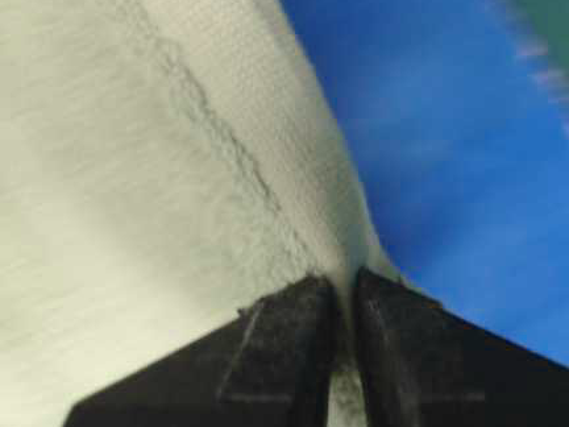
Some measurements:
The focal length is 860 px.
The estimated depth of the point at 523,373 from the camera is 0.095 m.
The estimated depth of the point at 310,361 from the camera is 0.102 m.
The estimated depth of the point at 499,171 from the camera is 0.254 m.
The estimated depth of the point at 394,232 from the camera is 0.252 m.
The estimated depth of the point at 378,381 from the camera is 0.116 m.
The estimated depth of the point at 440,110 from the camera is 0.250 m.
